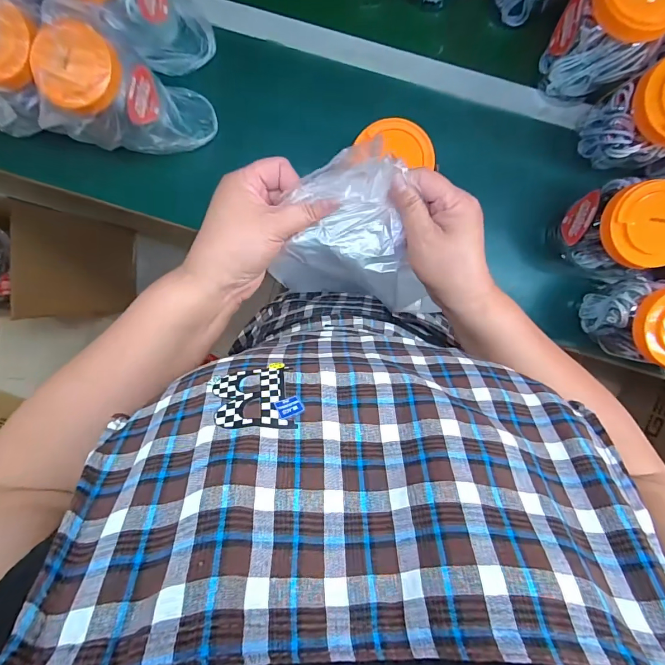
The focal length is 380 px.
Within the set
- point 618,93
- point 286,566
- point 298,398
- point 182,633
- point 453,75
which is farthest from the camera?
point 453,75

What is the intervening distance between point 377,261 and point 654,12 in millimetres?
412

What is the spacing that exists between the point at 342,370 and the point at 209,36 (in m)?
0.597

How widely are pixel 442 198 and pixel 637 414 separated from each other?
1.504 metres

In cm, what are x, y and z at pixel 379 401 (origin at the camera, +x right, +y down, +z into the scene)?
(2.6, 3.7, 21.0)

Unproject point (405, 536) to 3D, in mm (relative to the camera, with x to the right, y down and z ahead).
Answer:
(32, 86, 167)

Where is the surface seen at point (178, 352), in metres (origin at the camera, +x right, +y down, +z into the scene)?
(-0.117, 0.014, 0.296)

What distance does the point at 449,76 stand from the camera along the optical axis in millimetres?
561

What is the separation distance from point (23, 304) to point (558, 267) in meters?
1.201

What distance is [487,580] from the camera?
0.481 feet

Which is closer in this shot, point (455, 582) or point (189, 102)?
point (455, 582)

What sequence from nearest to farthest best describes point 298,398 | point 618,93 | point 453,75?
point 298,398 → point 618,93 → point 453,75

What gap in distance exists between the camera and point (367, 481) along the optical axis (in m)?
0.185

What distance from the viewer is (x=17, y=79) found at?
0.442 metres

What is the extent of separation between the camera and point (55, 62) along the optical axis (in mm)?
438

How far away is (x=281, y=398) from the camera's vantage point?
0.666 ft

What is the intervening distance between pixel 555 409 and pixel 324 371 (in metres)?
0.136

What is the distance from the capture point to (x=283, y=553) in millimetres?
156

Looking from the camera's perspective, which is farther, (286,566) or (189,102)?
(189,102)

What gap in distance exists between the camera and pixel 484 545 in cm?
15.6

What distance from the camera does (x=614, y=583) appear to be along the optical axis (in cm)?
16.2

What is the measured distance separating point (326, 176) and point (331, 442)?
0.187 m

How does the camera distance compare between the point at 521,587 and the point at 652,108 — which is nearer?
the point at 521,587
